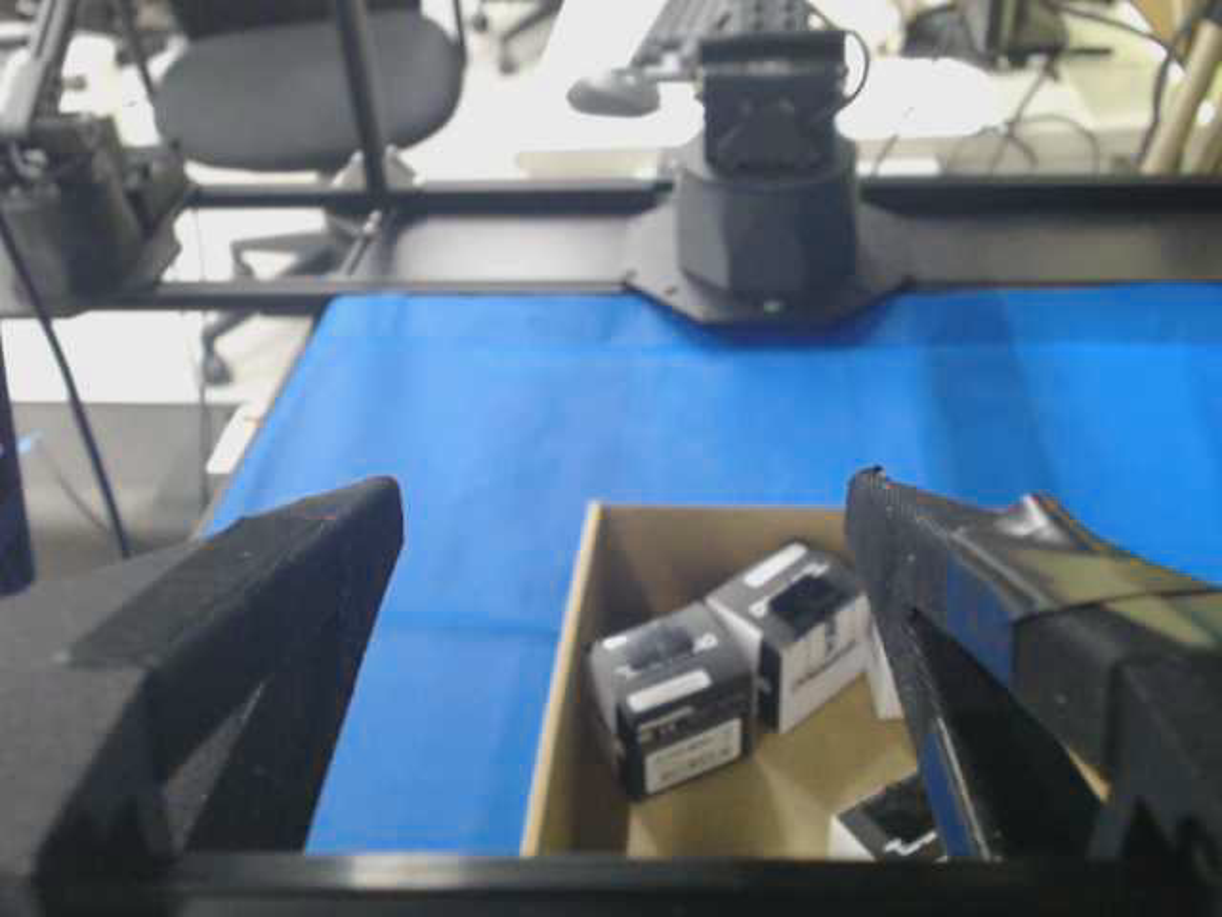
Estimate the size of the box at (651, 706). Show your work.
Actual size ≈ 7.0 cm
Opposite edges: (596, 729), (750, 667)
Size in the image = √((750 − 596)² + (729 − 667)²) = 166 px
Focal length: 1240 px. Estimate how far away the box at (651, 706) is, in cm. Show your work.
Distance = focal length × actual size ÷ size in the image = 1240 × 7.0 ÷ 166 = 52.3 cm
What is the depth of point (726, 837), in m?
0.505
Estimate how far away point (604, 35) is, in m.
1.386
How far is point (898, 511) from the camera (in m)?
0.138
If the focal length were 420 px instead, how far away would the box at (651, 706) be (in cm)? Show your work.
Distance = focal length × actual size ÷ size in the image = 420 × 7.0 ÷ 166 = 17.7 cm
